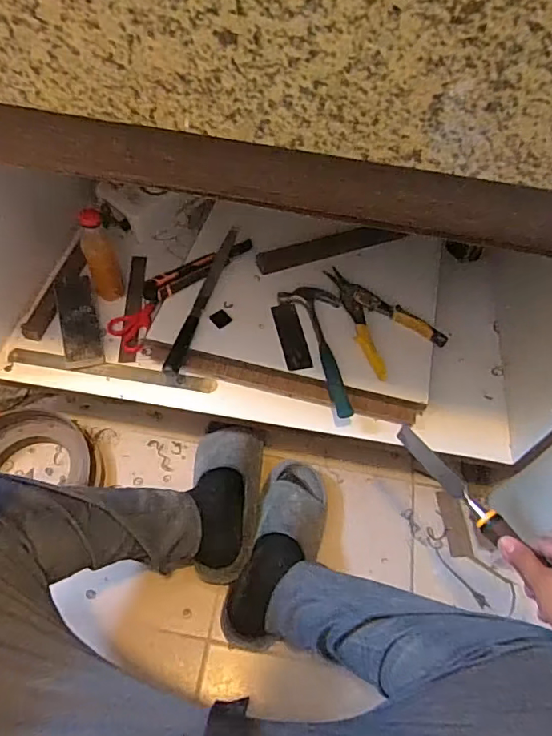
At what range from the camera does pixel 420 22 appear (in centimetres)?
28.1

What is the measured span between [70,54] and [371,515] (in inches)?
30.55

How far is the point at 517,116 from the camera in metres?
0.314

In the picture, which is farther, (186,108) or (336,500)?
(336,500)

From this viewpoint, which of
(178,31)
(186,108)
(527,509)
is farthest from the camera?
(527,509)

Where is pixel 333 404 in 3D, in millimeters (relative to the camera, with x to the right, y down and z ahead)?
(90, 56, 766)

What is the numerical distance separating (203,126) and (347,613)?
56.1cm

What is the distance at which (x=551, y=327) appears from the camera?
2.714 feet

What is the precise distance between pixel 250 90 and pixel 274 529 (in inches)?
23.16

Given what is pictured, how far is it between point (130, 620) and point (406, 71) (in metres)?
0.790

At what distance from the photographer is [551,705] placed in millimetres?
432

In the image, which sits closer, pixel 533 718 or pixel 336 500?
pixel 533 718

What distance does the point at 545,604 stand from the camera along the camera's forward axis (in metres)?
0.474

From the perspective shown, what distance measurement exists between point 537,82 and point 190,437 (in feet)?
2.535

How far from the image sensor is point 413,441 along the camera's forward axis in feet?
2.070

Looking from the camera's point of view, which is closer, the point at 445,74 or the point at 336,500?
the point at 445,74

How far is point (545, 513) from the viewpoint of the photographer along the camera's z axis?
2.305 ft

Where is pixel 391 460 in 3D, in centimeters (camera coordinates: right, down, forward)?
(21.8, 17.5, 92.7)

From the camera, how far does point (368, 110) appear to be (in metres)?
0.328

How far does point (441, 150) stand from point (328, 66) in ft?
0.318

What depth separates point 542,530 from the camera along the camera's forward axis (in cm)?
70.5

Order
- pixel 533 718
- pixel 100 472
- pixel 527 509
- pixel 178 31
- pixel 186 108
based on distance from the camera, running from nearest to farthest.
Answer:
pixel 178 31 < pixel 186 108 < pixel 533 718 < pixel 527 509 < pixel 100 472

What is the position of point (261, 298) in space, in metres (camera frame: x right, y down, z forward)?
(-0.025, -0.124, 0.882)
